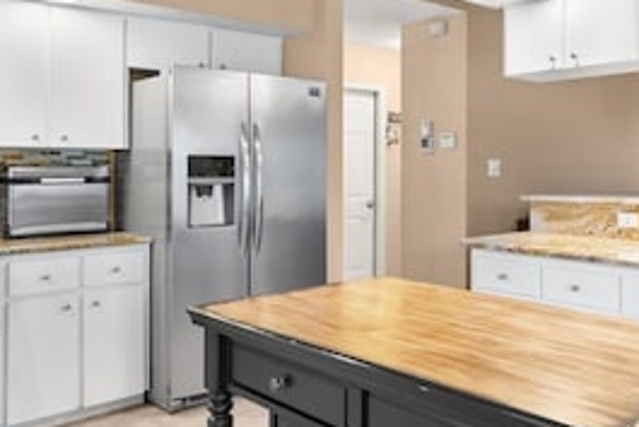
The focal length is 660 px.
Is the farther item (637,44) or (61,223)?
(61,223)

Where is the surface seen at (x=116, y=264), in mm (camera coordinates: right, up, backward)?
(-1007, -248, -3874)

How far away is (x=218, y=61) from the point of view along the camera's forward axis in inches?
172

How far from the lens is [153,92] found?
3.90 m

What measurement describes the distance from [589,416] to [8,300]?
3.20 m

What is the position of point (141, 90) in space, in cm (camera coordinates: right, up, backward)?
(-96, 72, -404)

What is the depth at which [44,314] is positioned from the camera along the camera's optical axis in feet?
12.1

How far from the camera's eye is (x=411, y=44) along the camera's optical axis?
447cm

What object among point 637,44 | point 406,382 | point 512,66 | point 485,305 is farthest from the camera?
point 512,66

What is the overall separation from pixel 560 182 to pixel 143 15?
288 centimetres

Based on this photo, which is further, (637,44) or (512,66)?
(512,66)

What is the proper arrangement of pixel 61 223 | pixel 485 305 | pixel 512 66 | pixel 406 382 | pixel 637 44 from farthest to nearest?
pixel 61 223 > pixel 512 66 > pixel 637 44 > pixel 485 305 > pixel 406 382

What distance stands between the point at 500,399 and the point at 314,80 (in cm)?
340

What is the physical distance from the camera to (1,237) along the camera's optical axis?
13.1 feet

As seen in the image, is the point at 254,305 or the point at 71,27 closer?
the point at 254,305

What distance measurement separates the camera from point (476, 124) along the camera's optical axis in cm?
398

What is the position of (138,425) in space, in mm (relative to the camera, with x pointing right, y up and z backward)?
(-848, -1058, -3749)

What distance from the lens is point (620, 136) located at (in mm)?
4963

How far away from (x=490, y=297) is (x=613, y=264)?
3.74 ft

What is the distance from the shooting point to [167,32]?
420 centimetres

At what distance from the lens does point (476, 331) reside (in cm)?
148

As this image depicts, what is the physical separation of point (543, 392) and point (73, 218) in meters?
3.41

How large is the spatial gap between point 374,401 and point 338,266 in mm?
3051
